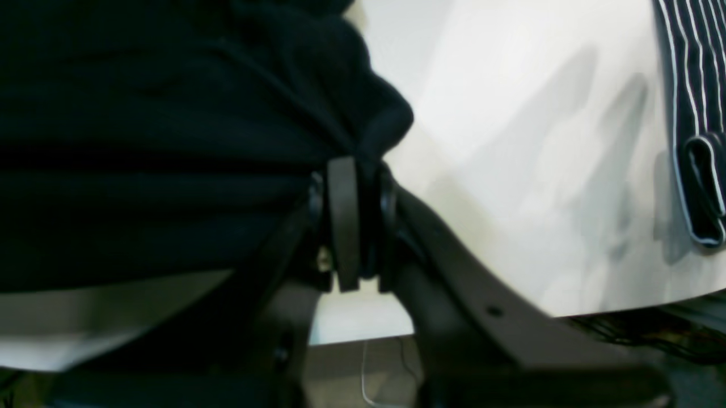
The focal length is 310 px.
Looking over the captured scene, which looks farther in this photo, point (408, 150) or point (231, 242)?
point (408, 150)

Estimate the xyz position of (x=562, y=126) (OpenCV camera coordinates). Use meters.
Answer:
(0.140, -0.055, 0.219)

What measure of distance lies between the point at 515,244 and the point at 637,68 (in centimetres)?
17.1

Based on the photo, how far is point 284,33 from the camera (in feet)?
0.452

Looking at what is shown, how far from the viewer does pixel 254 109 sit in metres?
0.142

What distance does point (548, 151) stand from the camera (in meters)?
0.216

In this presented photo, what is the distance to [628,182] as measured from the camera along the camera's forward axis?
0.778 ft

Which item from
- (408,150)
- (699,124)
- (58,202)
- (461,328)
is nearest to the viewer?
(461,328)

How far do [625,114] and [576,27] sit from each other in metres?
0.077

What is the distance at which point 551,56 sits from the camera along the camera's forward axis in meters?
0.214

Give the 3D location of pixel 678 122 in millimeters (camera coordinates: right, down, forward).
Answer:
(254, -67, 247)

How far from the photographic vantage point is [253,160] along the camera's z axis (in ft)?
0.457

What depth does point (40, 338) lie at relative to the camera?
132mm

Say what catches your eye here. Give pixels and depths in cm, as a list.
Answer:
- striped cloth (689, 114): 24.5 cm

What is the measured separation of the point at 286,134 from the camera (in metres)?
0.142

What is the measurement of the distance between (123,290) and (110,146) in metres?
0.064

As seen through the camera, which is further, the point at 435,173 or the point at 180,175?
the point at 435,173

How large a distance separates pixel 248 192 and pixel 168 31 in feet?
0.259
